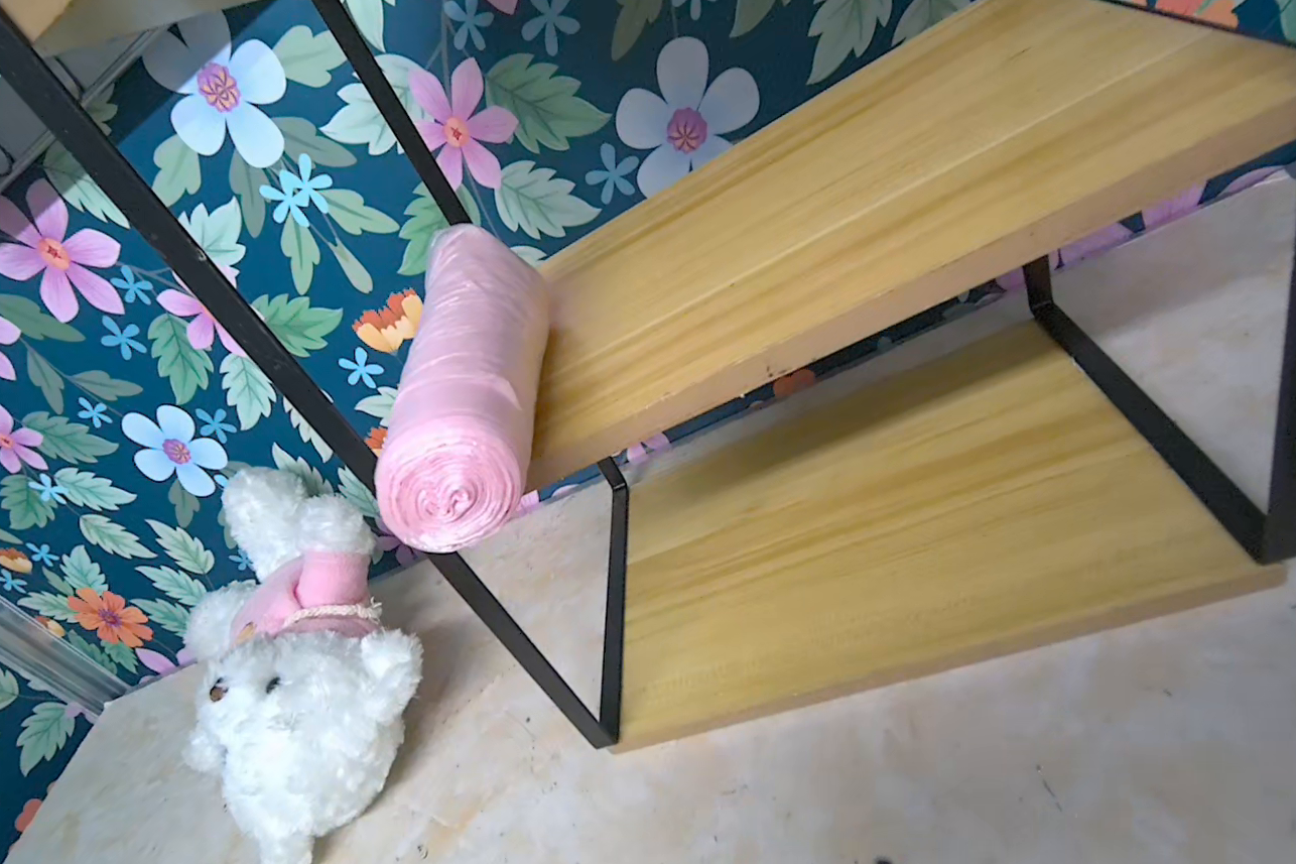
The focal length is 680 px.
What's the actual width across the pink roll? About 4.4 centimetres
